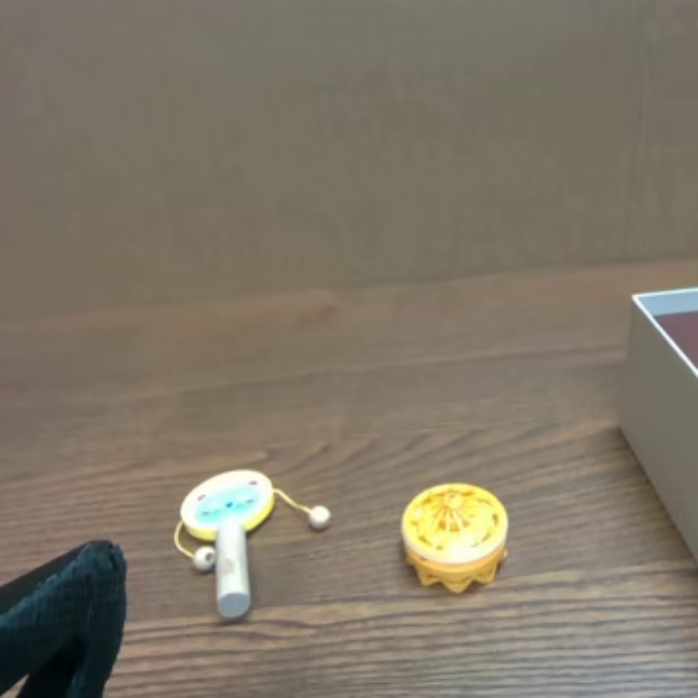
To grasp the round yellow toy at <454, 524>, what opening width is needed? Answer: 4.8 cm
